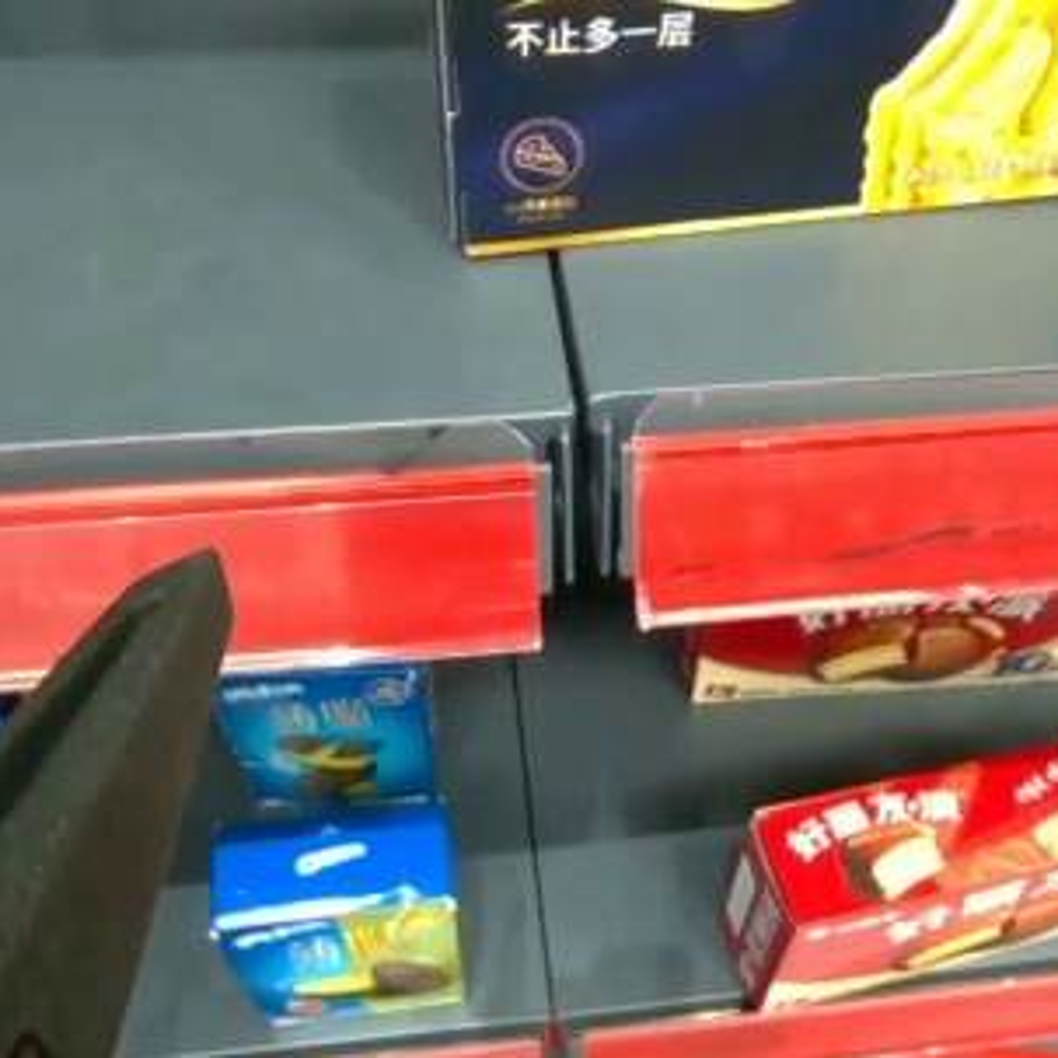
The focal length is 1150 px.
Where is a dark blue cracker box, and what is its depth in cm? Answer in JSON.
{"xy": [333, 885], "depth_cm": 45.1}
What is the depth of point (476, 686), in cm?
64.4
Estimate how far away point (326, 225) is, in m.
0.245
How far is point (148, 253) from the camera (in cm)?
23.9
